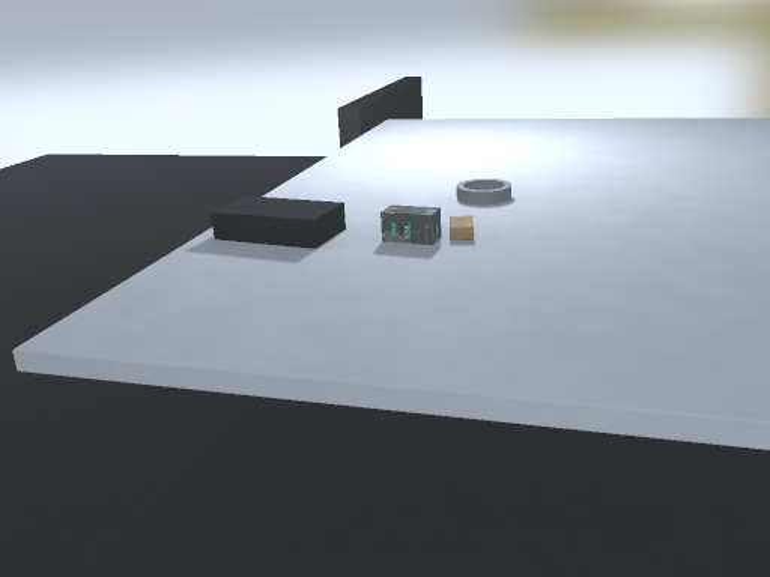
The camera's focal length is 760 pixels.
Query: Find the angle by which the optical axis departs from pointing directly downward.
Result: 68°.
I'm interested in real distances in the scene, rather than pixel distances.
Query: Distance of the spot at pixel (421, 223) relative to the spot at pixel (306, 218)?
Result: 17.8 cm.
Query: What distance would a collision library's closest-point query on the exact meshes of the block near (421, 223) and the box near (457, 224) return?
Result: 1.3 cm.
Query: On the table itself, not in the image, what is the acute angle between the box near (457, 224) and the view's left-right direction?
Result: 84°.
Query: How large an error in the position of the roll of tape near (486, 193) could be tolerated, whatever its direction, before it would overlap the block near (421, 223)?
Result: 19.4 cm.
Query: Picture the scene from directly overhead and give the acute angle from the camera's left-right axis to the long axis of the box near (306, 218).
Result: 23°.
